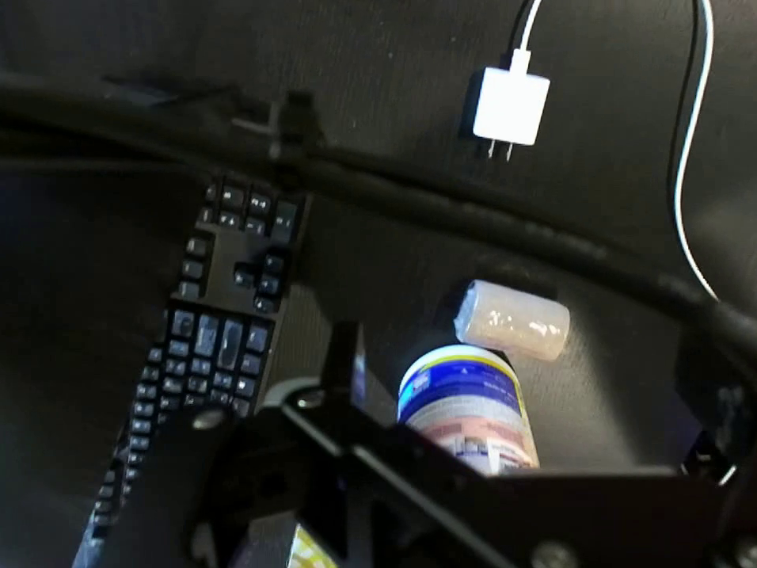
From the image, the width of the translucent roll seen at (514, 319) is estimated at 48 mm.
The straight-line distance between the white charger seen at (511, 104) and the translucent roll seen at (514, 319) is 154 mm.
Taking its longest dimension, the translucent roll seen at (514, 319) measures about 84 mm.
